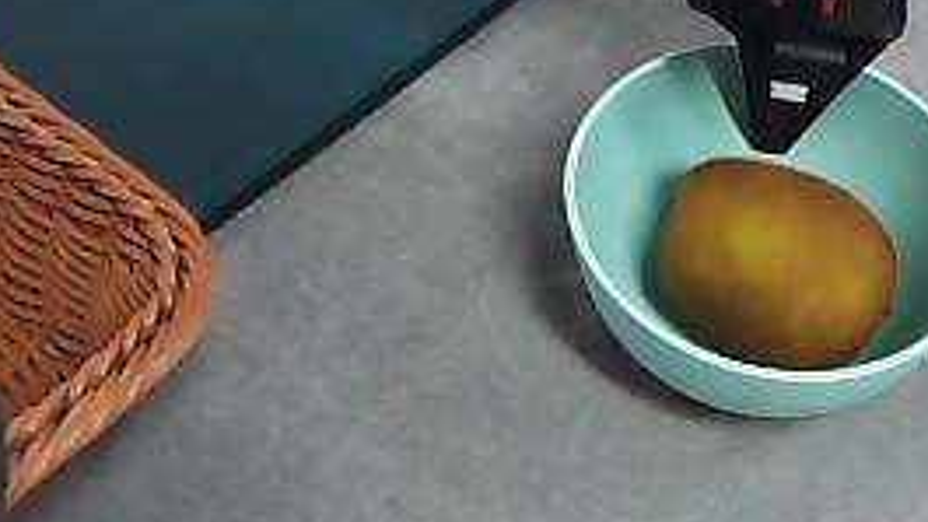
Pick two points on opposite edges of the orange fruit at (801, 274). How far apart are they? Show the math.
Actual size: about 7.0 cm
Opposite edges: (659, 227), (892, 305)
Size in the image = sqrt((892 - 659)^2 + (305 - 227)^2) = 246 px
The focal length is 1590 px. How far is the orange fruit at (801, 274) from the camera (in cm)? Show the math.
Depth = focal length * actual size / size in the image = 1590 * 7.0 / 246 = 45.2 cm
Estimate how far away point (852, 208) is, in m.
0.46
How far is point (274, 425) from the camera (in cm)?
44.7
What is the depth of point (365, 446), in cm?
44.5
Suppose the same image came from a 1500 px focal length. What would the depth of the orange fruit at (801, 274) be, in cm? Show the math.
Depth = focal length * actual size / size in the image = 1500 * 7.0 / 246 = 42.7 cm
